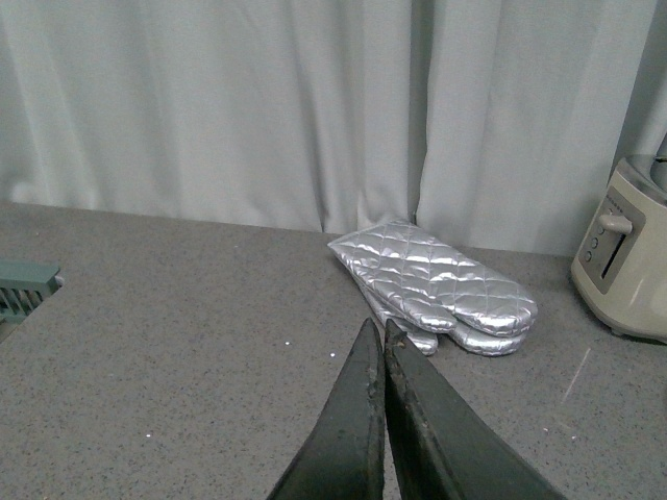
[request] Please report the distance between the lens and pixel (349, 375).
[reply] around 3.0 in
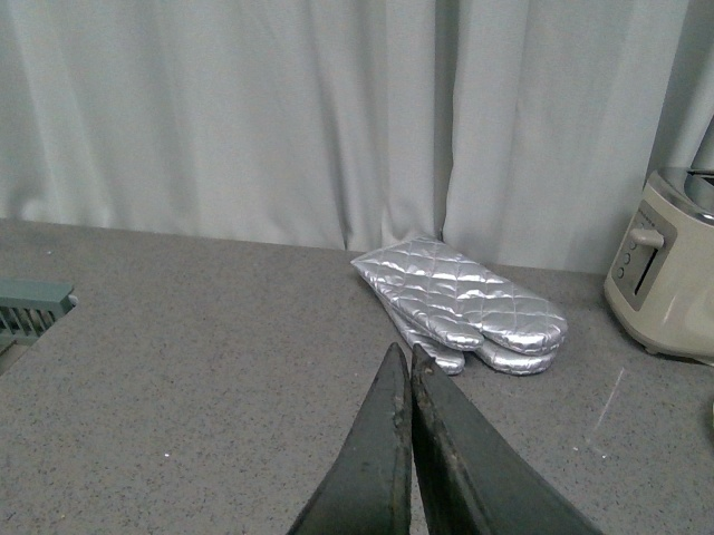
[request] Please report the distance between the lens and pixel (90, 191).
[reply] around 28.6 in
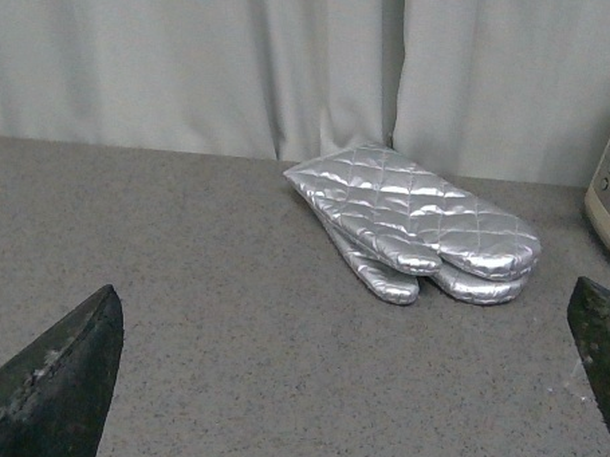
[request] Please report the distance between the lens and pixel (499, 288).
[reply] around 19.8 in
